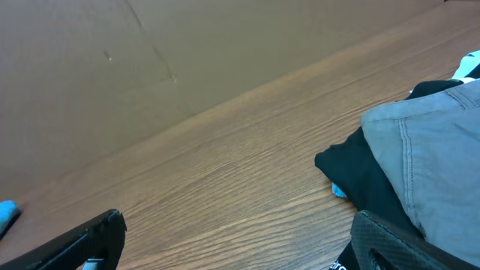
Find the left/right offset of the grey garment at (422, 130) relative to the tips of the gripper. Answer in cm. Use a full sentence. Compared with the fingertips, the grey garment at (422, 130) sits off to the side by 19.8 centimeters to the right.
From the fingertips, how far forward (along the gripper axis) is the grey garment at (422, 130), in cm? Use a full sentence. In the gripper's forward direction, the gap from the tips to the grey garment at (422, 130) measures 16.8 centimeters.
